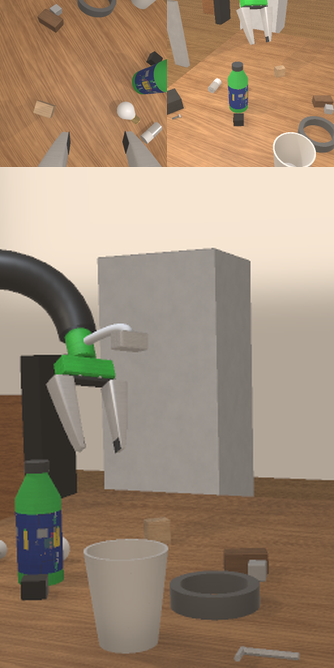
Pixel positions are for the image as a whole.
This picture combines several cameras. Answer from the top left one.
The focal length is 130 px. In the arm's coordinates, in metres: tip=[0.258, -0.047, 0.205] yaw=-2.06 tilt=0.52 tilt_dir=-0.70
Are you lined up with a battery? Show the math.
Battery: pixel (151, 132)
Spot straight below the gripper: (84, 118)
Offset right in the image ≈ 0.148 m
Offset up in the image ≈ -0.037 m
Image right, in the arm's axes = (cos(yaw), sin(yaw)) = (cos(-2.06), sin(-2.06)) = (-0.470, -0.883)
Image up, in the arm's axes = (-sin(yaw), cos(yaw)) = (0.883, -0.470)
Move = offset right · image right + offset up · image up = 0.148 · (-0.470, -0.883) + (-0.037) · (0.883, -0.470) = (-0.102, -0.113) m
Target = tip + move = (0.258, -0.047) + (-0.102, -0.113) = (0.156, -0.160) m
Distance to move = √((-0.102)² + (-0.113)²) = 0.152 m
Lined up (within 0.02 m)? 0.152 ≥ 0.02, so no
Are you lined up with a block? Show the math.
Block: pixel (44, 109)
Spot straight below the gripper: (84, 118)
Offset right in the image ≈ -0.074 m
Offset up in the image ≈ 0.020 m
Image right, in the arm's axes = (cos(yaw), sin(yaw)) = (cos(-2.06), sin(-2.06)) = (-0.470, -0.883)
Image up, in the arm's axes = (-sin(yaw), cos(yaw)) = (0.883, -0.470)
Move = offset right · image right + offset up · image up = -0.074 · (-0.470, -0.883) + 0.020 · (0.883, -0.470) = (0.052, 0.056) m
Target = tip + move = (0.258, -0.047) + (0.052, 0.056) = (0.310, 0.009) m
Distance to move = √(0.052² + 0.056²) = 0.076 m
Lined up (within 0.02 m)? 0.076 ≥ 0.02, so no
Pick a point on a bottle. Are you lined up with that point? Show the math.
Bottle: pixel (163, 76)
Spot straight below the gripper: (84, 118)
Offset right in the image ≈ 0.113 m
Offset up in the image ≈ 0.074 m
Image right, in the arm's axes = (cos(yaw), sin(yaw)) = (cos(-2.06), sin(-2.06)) = (-0.470, -0.883)
Image up, in the arm's axes = (-sin(yaw), cos(yaw)) = (0.883, -0.470)
Move = offset right · image right + offset up · image up = 0.113 · (-0.470, -0.883) + 0.074 · (0.883, -0.470) = (0.012, -0.135) m
Target = tip + move = (0.258, -0.047) + (0.012, -0.135) = (0.270, -0.182) m
Distance to move = √(0.012² + (-0.135)²) = 0.136 m
Lined up (within 0.02 m)? 0.136 ≥ 0.02, so no
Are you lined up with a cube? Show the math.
Cube: pixel (56, 10)
Spot straight below the gripper: (84, 118)
Offset right in the image ≈ -0.069 m
Offset up in the image ≈ 0.240 m
Image right, in the arm's axes = (cos(yaw), sin(yaw)) = (cos(-2.06), sin(-2.06)) = (-0.470, -0.883)
Image up, in the arm's axes = (-sin(yaw), cos(yaw)) = (0.883, -0.470)
Move = offset right · image right + offset up · image up = -0.069 · (-0.470, -0.883) + 0.240 · (0.883, -0.470) = (0.244, -0.052) m
Target = tip + move = (0.258, -0.047) + (0.244, -0.052) = (0.502, -0.099) m
Distance to move = √(0.244² + (-0.052)²) = 0.249 m
Lined up (within 0.02 m)? 0.249 ≥ 0.02, so no
